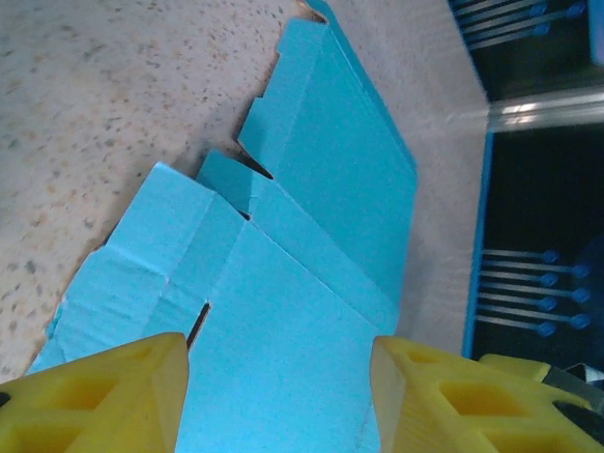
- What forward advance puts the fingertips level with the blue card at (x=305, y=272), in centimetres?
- roughly 13.1 centimetres
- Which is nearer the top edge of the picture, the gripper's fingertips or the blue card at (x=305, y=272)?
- the blue card at (x=305, y=272)
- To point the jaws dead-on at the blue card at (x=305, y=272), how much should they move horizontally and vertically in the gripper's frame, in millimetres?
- 15 millimetres right; 70 millimetres down
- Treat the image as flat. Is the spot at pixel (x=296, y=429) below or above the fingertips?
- below
